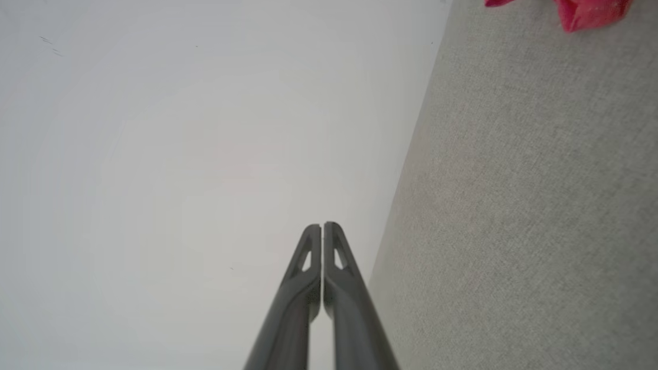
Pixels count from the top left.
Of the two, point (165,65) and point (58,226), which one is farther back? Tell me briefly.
Point (58,226).
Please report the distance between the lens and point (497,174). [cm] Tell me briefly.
That's 21.5 cm.
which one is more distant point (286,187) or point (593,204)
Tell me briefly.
point (286,187)
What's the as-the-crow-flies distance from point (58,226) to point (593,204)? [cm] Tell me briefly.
Around 79.6 cm, point to point.
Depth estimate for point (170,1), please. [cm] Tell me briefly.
Around 42.9 cm.
